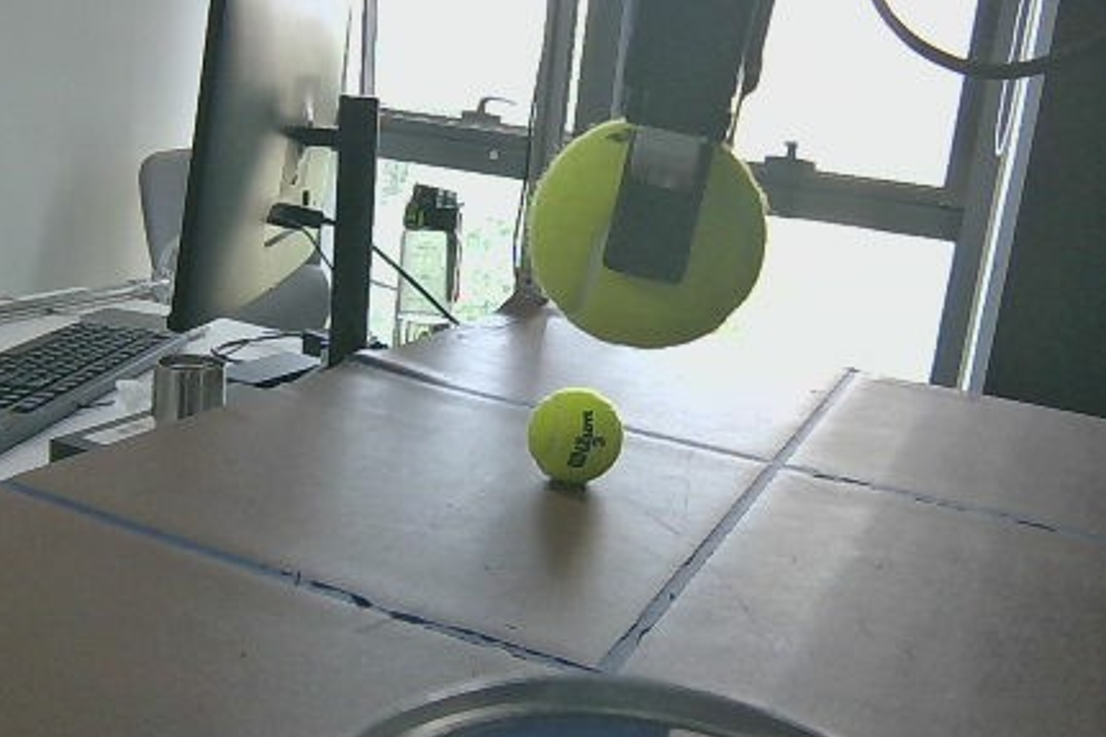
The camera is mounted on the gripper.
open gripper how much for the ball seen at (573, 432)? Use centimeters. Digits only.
6.4
